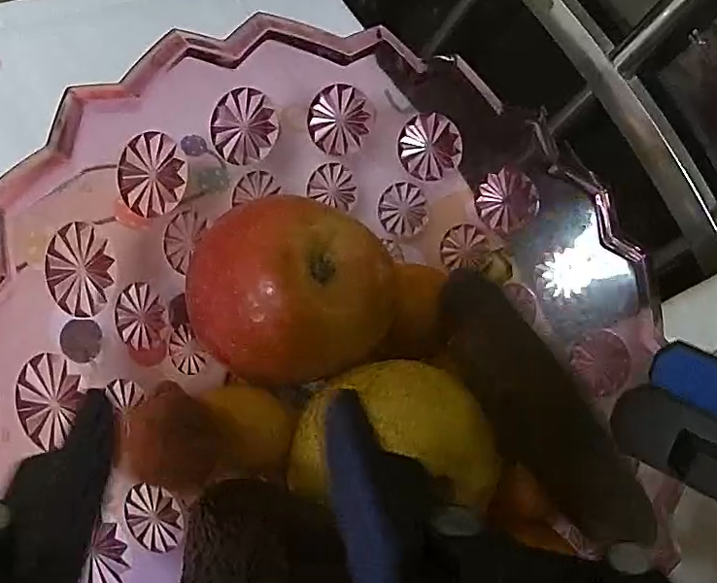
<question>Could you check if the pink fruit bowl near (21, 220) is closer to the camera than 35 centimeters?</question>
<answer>yes</answer>
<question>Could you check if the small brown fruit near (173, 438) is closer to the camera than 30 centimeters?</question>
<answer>yes</answer>
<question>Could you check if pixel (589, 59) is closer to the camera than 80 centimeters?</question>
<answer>yes</answer>
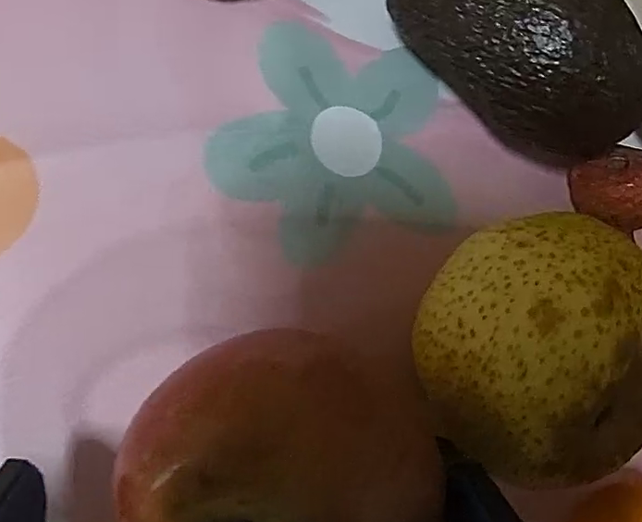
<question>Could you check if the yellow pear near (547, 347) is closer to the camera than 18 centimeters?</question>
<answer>yes</answer>
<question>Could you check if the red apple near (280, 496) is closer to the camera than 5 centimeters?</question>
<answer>no</answer>
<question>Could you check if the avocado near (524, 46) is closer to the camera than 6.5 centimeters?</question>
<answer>no</answer>
